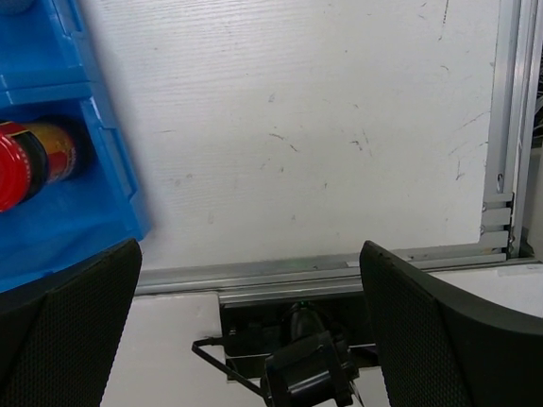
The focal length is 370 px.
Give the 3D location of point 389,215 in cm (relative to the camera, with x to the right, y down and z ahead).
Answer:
(13.5, 1.4, 42.4)

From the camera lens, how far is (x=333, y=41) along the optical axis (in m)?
0.372

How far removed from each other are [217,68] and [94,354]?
321 mm

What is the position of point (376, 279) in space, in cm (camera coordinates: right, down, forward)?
(3.6, 2.6, 12.8)

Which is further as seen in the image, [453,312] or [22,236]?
[22,236]

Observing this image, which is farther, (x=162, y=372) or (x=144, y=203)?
(x=162, y=372)

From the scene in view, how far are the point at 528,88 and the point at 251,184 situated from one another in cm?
32.1

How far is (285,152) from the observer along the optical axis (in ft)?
1.309

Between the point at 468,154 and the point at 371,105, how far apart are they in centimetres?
12.5

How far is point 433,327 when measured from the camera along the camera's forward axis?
8.5cm

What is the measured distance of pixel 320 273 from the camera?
44.3 cm

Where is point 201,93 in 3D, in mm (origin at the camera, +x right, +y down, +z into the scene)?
(-72, -112, 379)

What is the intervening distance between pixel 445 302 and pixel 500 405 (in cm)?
2.5

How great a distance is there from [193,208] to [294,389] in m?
0.211

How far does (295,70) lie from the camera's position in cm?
37.8

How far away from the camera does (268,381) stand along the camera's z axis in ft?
1.066

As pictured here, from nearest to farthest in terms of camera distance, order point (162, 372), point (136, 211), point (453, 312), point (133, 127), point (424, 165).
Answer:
point (453, 312)
point (136, 211)
point (133, 127)
point (424, 165)
point (162, 372)

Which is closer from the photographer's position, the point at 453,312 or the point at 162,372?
the point at 453,312

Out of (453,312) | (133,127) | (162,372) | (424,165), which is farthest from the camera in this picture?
(162,372)

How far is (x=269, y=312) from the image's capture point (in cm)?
44.3

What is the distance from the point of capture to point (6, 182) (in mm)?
255

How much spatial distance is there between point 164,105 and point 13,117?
0.134 m

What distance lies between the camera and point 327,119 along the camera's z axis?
0.392 metres
